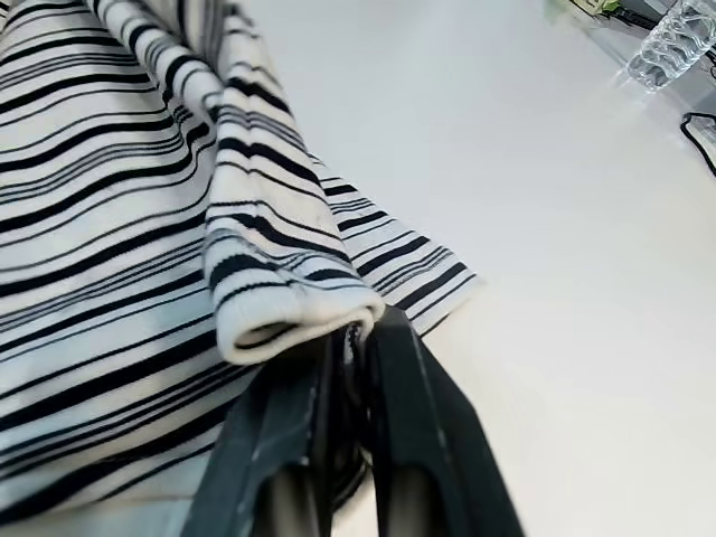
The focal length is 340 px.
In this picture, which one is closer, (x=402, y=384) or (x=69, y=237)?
(x=402, y=384)

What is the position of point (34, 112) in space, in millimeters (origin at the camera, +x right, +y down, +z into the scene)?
(-126, -69, 131)

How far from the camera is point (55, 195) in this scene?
4.58 inches

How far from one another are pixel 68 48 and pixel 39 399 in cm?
15.5

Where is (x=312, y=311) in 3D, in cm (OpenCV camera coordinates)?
(-0.8, 0.4, 6.3)

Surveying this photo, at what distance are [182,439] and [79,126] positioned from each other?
127 millimetres

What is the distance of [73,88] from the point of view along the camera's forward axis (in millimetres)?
138

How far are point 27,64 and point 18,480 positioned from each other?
16.4 cm

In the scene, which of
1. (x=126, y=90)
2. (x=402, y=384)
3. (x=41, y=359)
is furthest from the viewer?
(x=126, y=90)

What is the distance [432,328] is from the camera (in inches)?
5.45

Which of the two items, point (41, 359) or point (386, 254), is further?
point (386, 254)

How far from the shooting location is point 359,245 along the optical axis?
0.476 ft

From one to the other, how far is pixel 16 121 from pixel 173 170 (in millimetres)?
66

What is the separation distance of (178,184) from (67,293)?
0.05m

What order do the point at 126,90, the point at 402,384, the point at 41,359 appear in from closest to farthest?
the point at 402,384 → the point at 41,359 → the point at 126,90

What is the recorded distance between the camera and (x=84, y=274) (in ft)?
0.34

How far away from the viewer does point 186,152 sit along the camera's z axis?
0.436ft

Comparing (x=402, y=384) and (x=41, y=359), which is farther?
(x=41, y=359)

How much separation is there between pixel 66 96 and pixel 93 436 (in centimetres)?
13.7

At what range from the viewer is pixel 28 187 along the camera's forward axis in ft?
0.38

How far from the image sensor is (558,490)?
0.12 m

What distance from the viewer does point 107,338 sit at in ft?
0.30

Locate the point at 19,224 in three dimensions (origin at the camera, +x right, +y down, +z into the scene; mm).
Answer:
(-109, -21, 109)
